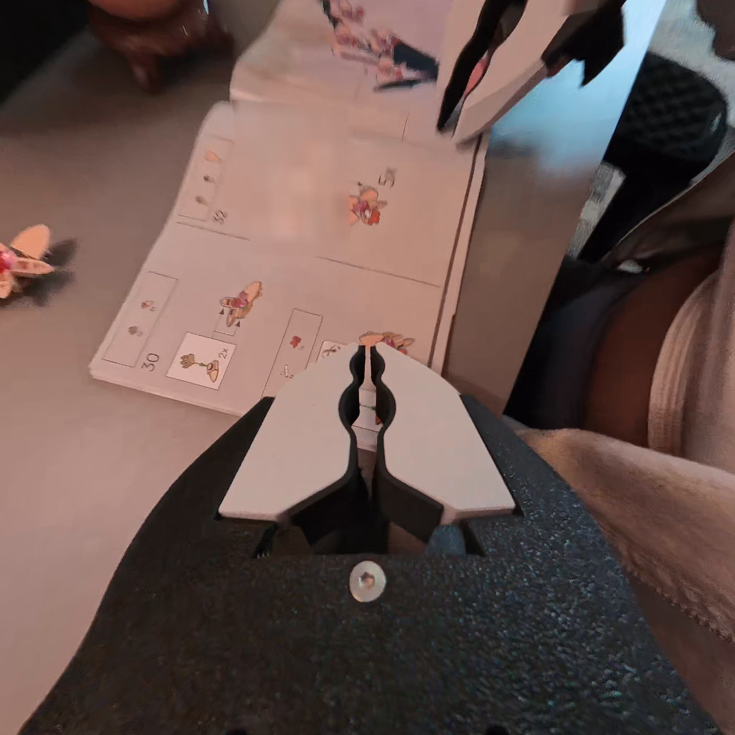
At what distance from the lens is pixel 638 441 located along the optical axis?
0.576ft

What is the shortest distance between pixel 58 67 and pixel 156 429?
0.271m

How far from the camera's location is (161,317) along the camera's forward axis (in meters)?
0.169

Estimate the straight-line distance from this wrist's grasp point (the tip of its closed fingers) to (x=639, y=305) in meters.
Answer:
0.202

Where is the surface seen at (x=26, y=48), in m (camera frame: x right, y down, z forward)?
(-0.225, -0.211, 0.204)

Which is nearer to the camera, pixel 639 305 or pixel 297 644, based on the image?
pixel 297 644

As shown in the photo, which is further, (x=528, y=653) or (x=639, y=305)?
(x=639, y=305)

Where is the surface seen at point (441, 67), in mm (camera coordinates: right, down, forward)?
(44, -178, 183)

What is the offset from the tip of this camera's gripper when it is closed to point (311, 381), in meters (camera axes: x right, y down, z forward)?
(-0.019, 0.013, -0.042)

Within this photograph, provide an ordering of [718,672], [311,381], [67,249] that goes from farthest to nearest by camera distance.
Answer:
[67,249] → [718,672] → [311,381]

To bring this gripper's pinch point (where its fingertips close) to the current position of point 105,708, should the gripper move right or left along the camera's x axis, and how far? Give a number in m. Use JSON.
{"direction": "left", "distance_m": 0.033}

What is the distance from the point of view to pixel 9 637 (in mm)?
130

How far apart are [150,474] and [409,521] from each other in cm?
13.9

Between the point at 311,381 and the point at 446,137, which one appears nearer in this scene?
the point at 311,381

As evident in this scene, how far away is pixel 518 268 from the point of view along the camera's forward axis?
0.182 m

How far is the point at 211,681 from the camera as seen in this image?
4.0cm

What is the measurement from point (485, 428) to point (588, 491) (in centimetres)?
9.5

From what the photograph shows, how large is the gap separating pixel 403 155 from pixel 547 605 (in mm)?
233

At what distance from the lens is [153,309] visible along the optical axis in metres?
0.170

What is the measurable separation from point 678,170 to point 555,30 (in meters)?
0.225

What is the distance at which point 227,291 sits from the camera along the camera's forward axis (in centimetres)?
17.4

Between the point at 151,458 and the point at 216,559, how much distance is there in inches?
4.80

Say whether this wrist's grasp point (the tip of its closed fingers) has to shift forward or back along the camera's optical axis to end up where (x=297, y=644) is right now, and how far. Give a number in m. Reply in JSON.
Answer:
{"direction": "back", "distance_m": 0.101}

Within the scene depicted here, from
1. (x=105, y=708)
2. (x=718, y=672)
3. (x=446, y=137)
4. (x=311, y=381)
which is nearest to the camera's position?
(x=105, y=708)

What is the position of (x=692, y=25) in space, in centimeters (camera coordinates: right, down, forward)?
(138.0, -145.3, 131.0)

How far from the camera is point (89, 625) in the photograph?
0.132 metres

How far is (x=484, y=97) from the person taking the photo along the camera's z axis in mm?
174
